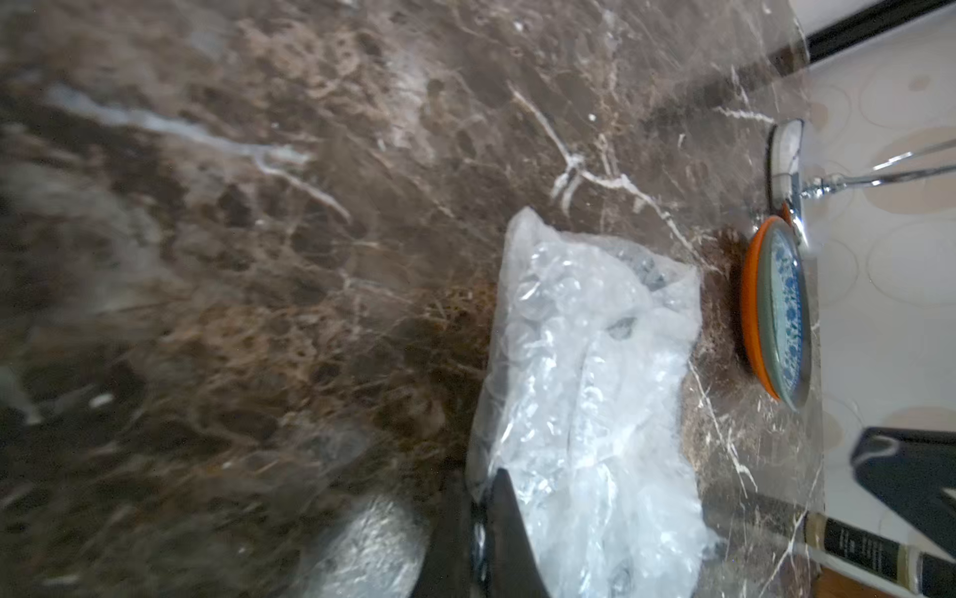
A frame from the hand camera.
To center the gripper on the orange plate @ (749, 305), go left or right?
right
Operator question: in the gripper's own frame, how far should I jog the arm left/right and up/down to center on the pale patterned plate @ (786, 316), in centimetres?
right 31.0 centimetres / down 7.5 centimetres
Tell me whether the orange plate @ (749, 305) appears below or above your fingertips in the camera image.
above
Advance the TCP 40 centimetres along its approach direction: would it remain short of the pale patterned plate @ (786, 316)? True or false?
false
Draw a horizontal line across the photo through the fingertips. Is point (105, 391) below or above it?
above
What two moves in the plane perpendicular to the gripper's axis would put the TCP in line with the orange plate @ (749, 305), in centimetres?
right 21.1 centimetres / down 3.1 centimetres
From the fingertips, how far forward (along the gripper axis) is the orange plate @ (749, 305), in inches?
6.4 inches
